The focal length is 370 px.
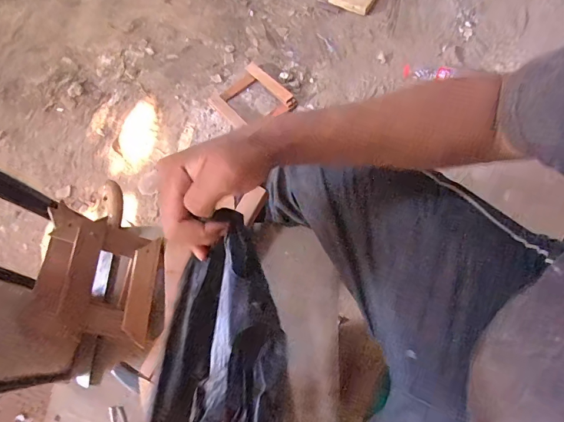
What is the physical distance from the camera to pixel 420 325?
1.398 feet

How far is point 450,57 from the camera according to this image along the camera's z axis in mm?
1261

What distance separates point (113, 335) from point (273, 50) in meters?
1.123

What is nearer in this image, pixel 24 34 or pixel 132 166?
pixel 132 166

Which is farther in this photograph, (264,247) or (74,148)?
(74,148)

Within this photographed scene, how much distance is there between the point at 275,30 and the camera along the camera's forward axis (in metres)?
1.389

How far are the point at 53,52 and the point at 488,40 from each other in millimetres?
1547

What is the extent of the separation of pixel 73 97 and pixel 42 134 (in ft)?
0.874

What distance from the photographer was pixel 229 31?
4.567ft

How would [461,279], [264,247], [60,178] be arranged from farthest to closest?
[60,178] > [264,247] > [461,279]

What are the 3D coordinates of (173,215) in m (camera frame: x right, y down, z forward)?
(-0.081, 0.004, 0.276)

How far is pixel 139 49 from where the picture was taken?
4.554ft

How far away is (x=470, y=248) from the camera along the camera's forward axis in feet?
1.413

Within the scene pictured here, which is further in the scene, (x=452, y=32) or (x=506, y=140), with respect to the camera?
(x=452, y=32)

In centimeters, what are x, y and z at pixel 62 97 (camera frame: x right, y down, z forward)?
(-79.0, -40.8, 133.8)

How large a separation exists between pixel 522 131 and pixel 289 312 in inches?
15.05

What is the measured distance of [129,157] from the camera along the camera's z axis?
1.190 m

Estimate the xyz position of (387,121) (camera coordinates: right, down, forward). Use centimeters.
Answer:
(10.2, -8.7, 35.9)

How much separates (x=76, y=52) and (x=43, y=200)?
115.5 centimetres

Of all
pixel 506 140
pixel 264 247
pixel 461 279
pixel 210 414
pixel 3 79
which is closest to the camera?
pixel 210 414

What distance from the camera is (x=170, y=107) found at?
1.276 meters

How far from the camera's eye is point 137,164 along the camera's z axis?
1.175m

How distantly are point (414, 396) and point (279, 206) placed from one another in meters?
0.294
